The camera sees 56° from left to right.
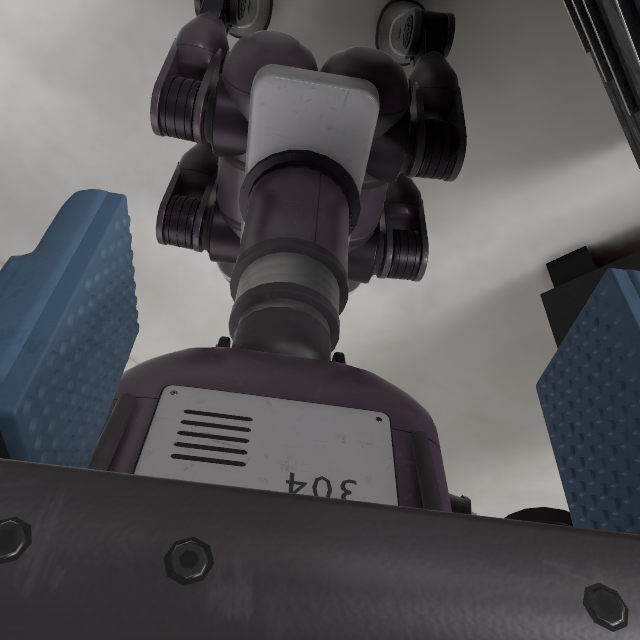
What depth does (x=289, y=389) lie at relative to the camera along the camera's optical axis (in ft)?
1.80

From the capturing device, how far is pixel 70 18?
1374 mm

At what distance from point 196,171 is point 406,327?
1.05 metres

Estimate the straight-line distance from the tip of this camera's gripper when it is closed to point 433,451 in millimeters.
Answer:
422

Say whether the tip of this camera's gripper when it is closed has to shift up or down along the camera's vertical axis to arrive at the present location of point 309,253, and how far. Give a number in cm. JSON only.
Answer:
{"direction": "up", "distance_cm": 8.2}

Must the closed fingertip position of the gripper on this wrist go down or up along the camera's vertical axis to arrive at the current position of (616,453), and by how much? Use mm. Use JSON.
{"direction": "down", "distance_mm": 28}

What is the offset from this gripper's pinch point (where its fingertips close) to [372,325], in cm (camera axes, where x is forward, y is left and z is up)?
(187.1, -16.6, -2.2)

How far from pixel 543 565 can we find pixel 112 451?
43.4 cm

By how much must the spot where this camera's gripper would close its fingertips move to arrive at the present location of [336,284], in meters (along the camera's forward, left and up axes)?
(0.672, -0.014, 0.043)

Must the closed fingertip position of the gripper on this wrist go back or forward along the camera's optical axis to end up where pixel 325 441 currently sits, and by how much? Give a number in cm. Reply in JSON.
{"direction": "forward", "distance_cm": 36.9}

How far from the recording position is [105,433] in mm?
463

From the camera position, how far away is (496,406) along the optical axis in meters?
2.27

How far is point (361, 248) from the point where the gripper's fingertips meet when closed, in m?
0.98

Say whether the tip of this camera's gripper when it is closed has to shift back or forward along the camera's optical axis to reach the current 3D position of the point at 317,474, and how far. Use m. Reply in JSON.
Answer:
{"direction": "forward", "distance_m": 0.339}

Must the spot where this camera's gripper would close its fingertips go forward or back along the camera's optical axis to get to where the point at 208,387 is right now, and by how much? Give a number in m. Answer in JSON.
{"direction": "forward", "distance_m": 0.402}

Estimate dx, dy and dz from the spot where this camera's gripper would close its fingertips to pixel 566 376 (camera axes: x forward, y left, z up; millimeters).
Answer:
(1, -46, -16)

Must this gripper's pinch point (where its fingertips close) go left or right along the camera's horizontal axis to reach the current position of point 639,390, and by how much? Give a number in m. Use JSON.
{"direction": "right", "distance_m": 0.048}

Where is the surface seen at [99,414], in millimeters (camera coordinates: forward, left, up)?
(117, 43, -18)

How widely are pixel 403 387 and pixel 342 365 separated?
1640mm

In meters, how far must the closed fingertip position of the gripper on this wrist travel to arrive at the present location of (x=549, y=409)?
0.05
